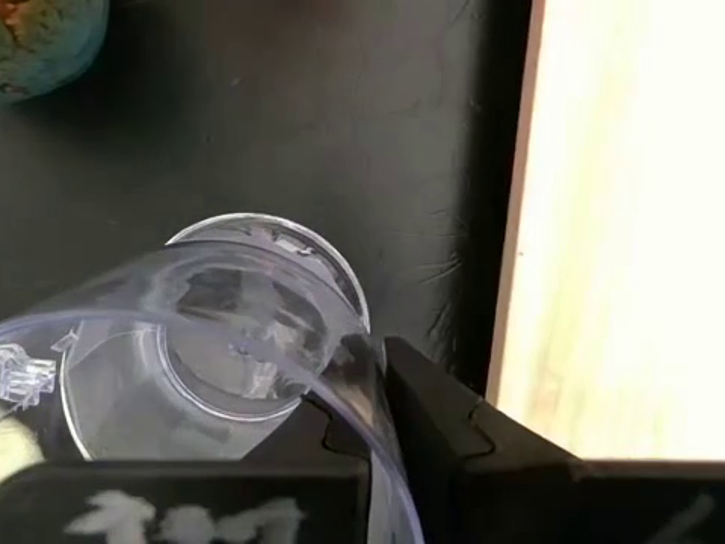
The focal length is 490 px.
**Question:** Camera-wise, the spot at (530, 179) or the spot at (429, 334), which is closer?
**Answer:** spot at (530, 179)

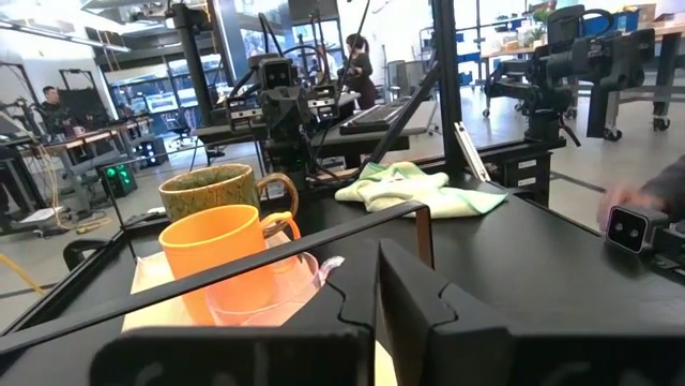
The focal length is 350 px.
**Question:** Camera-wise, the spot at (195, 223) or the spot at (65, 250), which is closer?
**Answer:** spot at (195, 223)

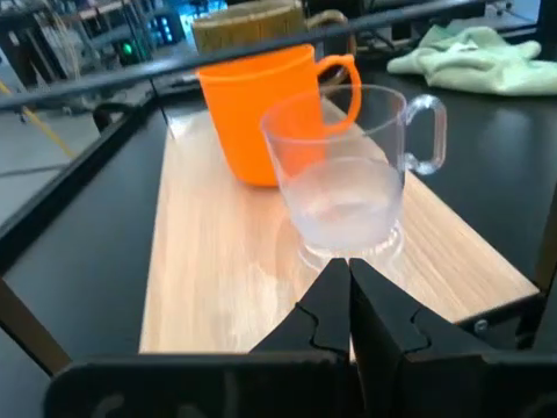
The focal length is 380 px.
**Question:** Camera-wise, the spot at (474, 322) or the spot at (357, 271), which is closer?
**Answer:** spot at (357, 271)

